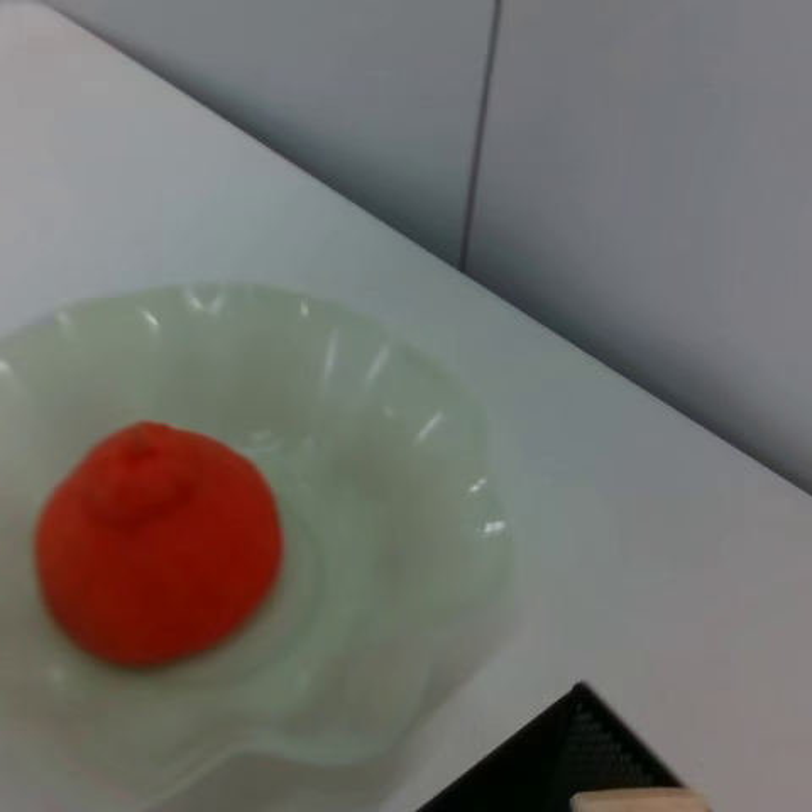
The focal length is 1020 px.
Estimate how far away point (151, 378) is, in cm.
41.8
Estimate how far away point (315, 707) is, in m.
0.36
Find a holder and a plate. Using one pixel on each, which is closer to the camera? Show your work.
Holder: at (542, 780), depth ≈ 26.2 cm
Plate: at (415, 440), depth ≈ 43.4 cm
Depths: 26.2 < 43.4
Closer to the camera: holder
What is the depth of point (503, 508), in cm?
42.4
